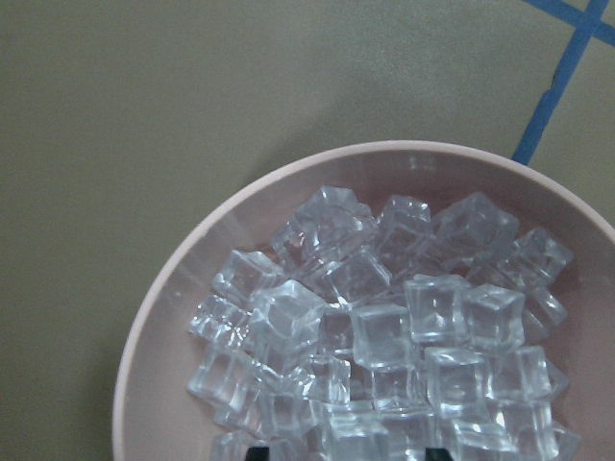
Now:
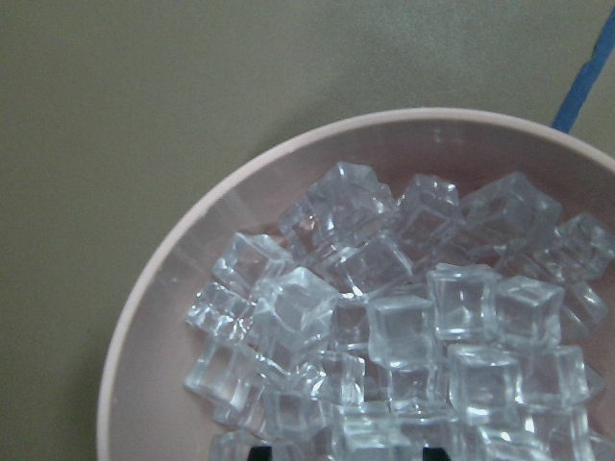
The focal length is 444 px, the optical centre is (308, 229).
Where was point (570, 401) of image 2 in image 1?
[532, 396]
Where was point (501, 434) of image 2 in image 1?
[472, 426]
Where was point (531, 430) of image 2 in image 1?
[502, 423]
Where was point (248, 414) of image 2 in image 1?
[246, 415]
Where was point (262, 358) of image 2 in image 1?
[258, 364]
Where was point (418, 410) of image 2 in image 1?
[399, 407]
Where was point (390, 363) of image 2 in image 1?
[371, 364]
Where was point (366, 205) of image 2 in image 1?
[346, 223]
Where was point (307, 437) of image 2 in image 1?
[299, 434]
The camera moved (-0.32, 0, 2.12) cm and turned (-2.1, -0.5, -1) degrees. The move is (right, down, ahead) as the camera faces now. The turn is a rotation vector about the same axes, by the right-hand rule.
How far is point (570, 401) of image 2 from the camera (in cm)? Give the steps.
In image 1: (532, 396)
Lens distortion: small
Without the rotation = (532, 396) rotated by (2.1, 0.5, 1) degrees = (531, 382)
Parallax in x = 531 - 570 = -39 px
Pixels from centre = 531 - 308 = 223 px
Depth = (focal length * move right - pixels from centre * move ahead) / parallax = (444 * (-0.32) - 223 * 2.12) / (-39) = (-142.08 - 472.76) / (-39) = -614.84 / (-39) = 15.8 cm
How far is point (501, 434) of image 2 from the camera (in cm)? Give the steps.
In image 1: (472, 426)
Lens distortion: small
Without the rotation = (472, 426) rotated by (2.1, 0.5, 1) degrees = (471, 410)
Parallax in x = 471 - 501 = -30 px
Pixels from centre = 471 - 308 = 163 px
Depth = (focal length * move right - pixels from centre * move ahead) / parallax = (444 * (-0.32) - 163 * 2.12) / (-30) = (-142.08 - 345.56) / (-30) = -487.64 / (-30) = 16.3 cm
